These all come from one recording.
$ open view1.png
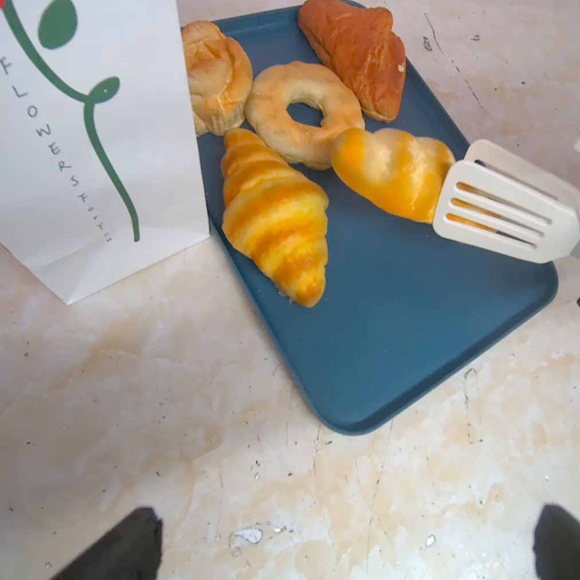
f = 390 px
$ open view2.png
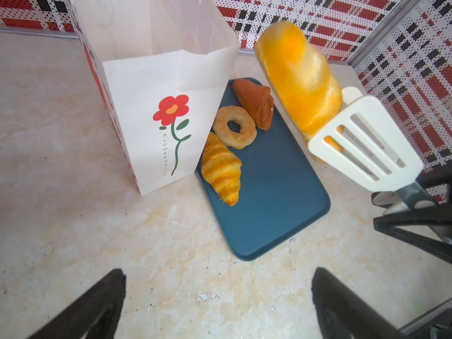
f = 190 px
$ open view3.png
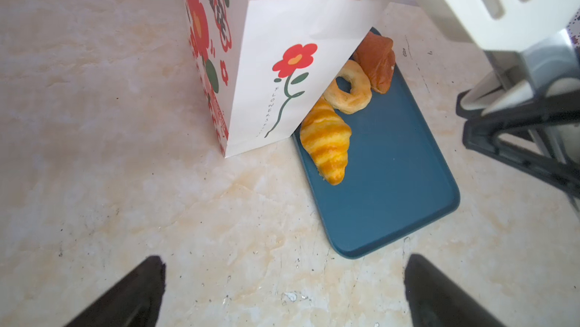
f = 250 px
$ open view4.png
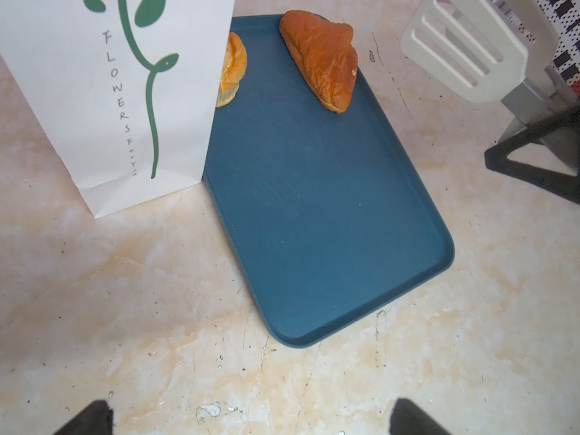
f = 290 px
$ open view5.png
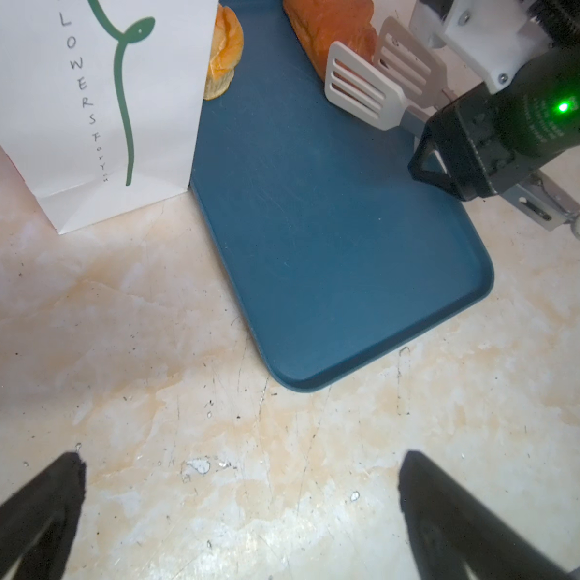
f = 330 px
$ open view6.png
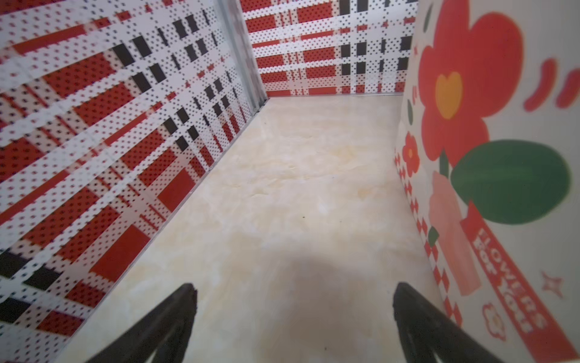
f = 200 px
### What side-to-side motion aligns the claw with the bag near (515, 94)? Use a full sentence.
Centering the tool tip on the bag near (515, 94) calls for a sideways translation of 9.3 centimeters right.

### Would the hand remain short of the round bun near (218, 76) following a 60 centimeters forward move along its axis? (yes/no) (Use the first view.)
no

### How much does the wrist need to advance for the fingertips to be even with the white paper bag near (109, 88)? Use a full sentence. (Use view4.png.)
Only counting the approach direction, the white paper bag near (109, 88) is forward of the fingertip plane by 12.0 centimeters.

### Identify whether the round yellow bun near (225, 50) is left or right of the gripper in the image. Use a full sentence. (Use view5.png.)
For alignment with the round yellow bun near (225, 50), the direction of travel is left.

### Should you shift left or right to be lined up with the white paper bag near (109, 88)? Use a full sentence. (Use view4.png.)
With respect to the fingers, the white paper bag near (109, 88) is located on the left.

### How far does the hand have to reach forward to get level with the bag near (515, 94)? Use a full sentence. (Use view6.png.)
Counting only the direction the gripper points, the bag near (515, 94) is ahead of the jaw tips by 2.8 centimeters.

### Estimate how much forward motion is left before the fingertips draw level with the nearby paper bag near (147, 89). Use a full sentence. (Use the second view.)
Looking down the gripper's axis, the fingertips are behind the nearby paper bag near (147, 89) by 10.7 centimeters.

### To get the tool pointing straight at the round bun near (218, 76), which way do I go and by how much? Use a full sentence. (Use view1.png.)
Lining up the fingers on the round bun near (218, 76) means moving them 9.9 centimeters left and 10.5 centimeters up.

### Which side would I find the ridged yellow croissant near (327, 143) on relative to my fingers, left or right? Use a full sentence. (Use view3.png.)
In the photo, the ridged yellow croissant near (327, 143) is found to the right of the gripper.

